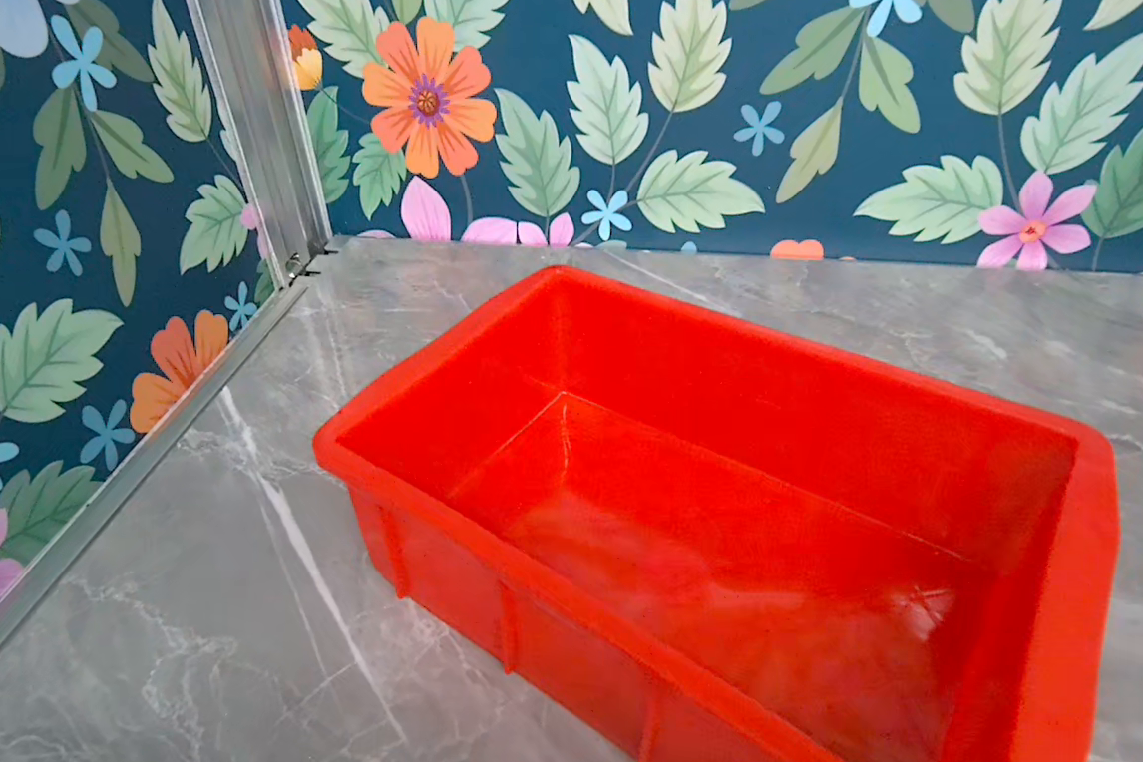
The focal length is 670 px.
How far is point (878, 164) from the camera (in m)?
0.405
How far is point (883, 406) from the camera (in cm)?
21.4
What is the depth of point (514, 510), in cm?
25.8
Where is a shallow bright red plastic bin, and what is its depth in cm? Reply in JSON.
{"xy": [775, 548], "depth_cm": 23.8}
